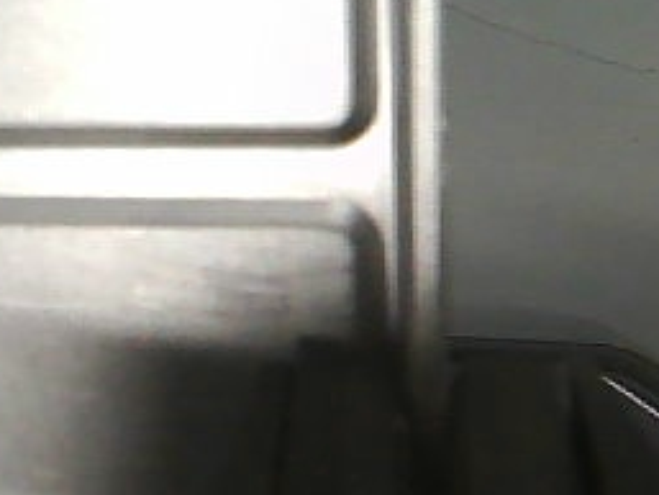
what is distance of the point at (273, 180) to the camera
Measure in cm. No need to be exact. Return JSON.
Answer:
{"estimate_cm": 12}
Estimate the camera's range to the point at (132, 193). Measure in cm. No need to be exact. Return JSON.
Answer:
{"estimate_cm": 11}
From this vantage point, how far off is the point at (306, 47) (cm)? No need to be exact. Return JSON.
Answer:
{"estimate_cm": 12}
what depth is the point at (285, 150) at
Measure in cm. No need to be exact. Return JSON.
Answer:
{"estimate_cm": 12}
